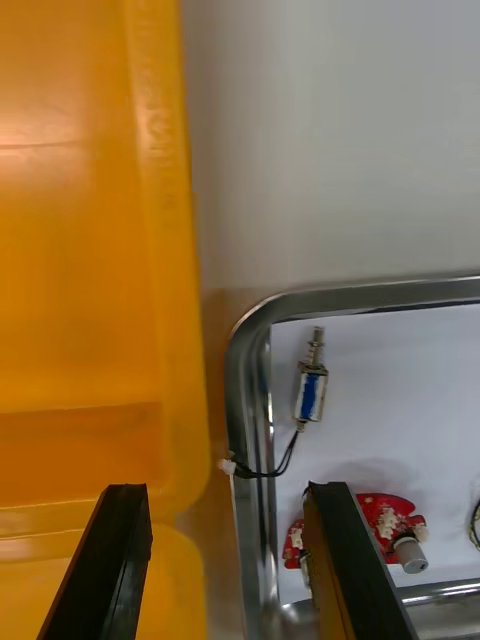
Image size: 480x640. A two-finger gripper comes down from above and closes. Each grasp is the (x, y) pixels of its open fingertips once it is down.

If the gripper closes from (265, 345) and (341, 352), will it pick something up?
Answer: No

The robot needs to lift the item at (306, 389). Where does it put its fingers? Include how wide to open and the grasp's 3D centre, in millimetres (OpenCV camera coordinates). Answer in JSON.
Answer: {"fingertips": [[274, 380], [339, 385]], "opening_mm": 38, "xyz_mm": [43, 40, 220]}

